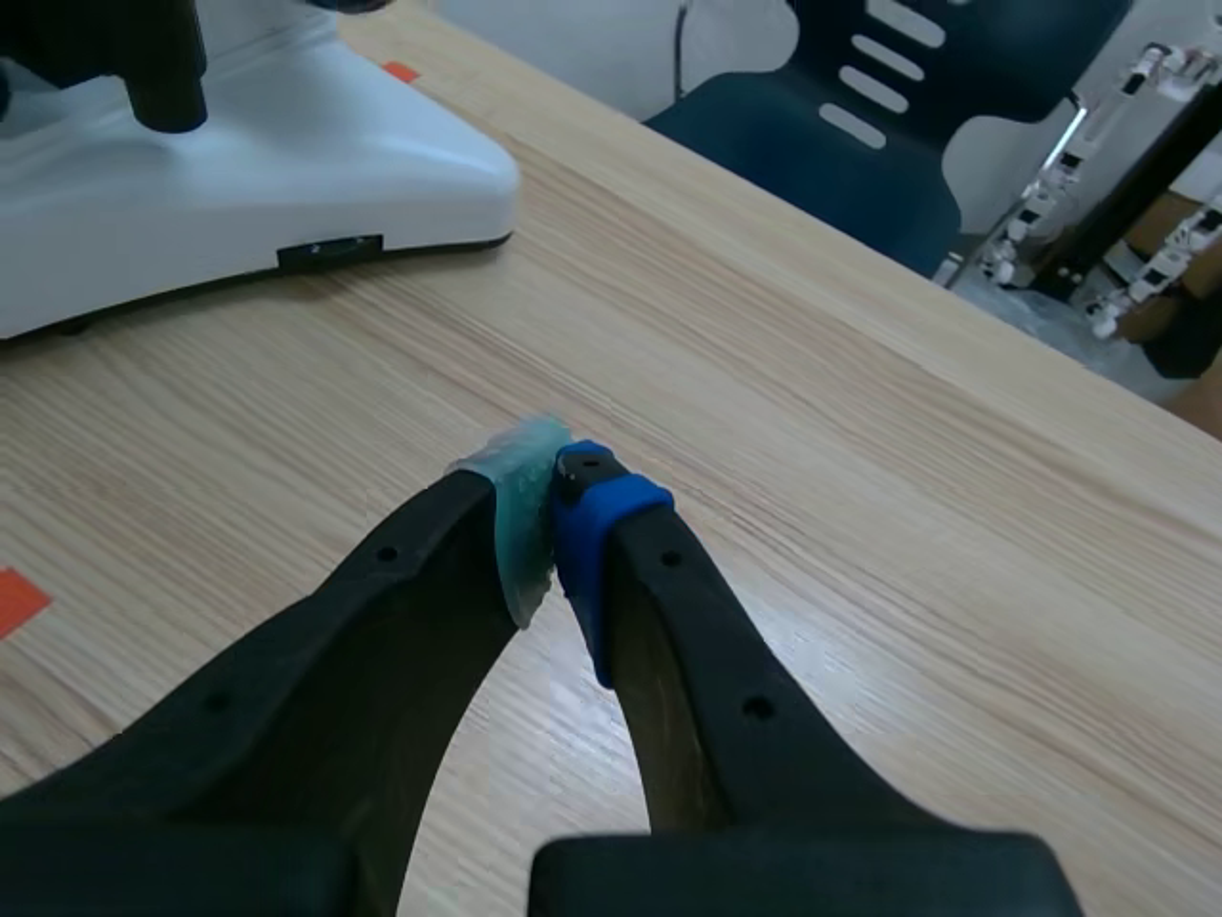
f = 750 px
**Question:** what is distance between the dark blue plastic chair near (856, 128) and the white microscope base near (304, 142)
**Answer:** approx 1.013m

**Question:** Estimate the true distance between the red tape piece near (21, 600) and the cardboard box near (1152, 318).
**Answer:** Straight line: 1.956m.

